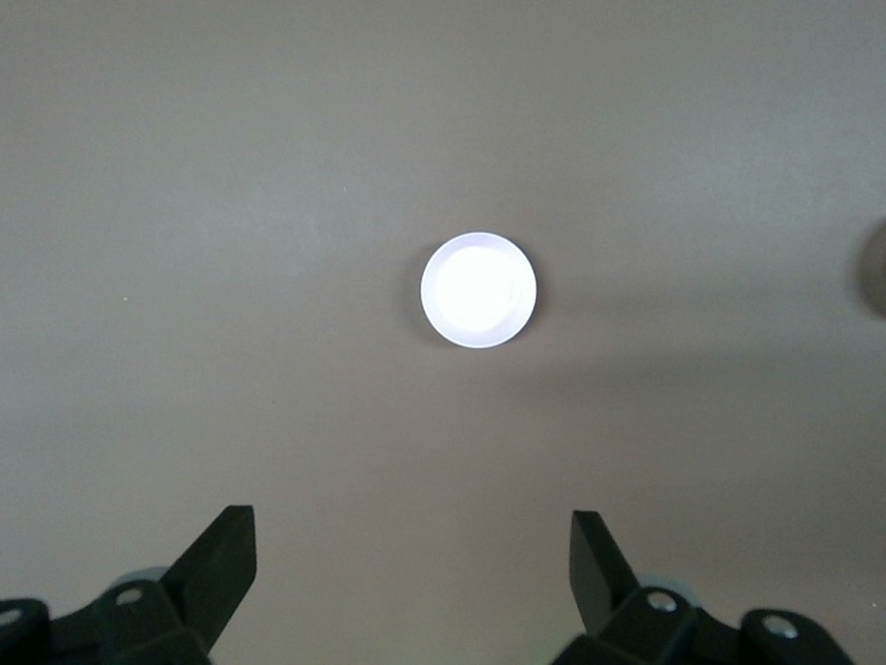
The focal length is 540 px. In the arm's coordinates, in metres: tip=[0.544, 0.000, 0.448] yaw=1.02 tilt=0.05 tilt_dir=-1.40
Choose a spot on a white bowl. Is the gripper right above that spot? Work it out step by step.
White bowl: at (479, 290)
Spot straight below the gripper: (453, 345)
Error right in the image ~ 0.030 m
Error up in the image ~ 0.062 m
Image right, in the arm's axes = (cos(yaw), sin(yaw)) = (cos(1.02), sin(1.02)) = (0.523, 0.852)
Image up, in the arm's axes = (-sin(yaw), cos(yaw)) = (-0.852, 0.523)
Move = error right * image right + error up * image up = 0.030 * (0.523, 0.852) + 0.062 * (-0.852, 0.523) = (-0.037, 0.058) m
Goal = tip + move = (0.544, 0.000) + (-0.037, 0.058) = (0.507, 0.058) m
Distance to move = sqrt((-0.037)**2 + 0.058**2) = 0.069 m
Lined up (within 0.02 m)? 0.069 >= 0.02, so no
